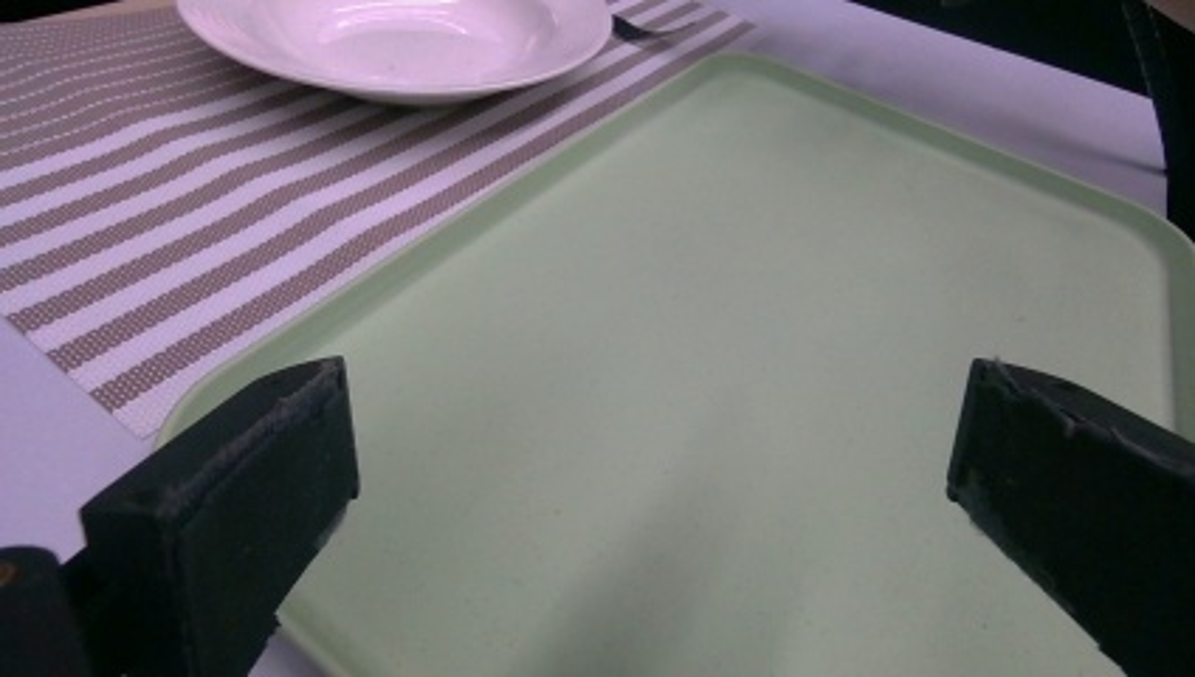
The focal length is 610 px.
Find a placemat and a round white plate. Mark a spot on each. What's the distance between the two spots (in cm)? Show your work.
Placemat: at (212, 187), depth ≈ 24.9 cm
Round white plate: at (415, 52), depth ≈ 33.6 cm
Offset in the image plane ≈ 11.2 cm
Depth offset = 33.6 − 24.9 = 8.7 cm
Straight-line distance = √(offset in the image plane² + depth offset²) = √(11.2² + 8.7²) = 14.2 cm
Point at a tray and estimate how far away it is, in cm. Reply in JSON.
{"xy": [660, 354], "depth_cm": 21.8}
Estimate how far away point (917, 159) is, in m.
0.337
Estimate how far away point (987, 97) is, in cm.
41.0
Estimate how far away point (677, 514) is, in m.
0.177
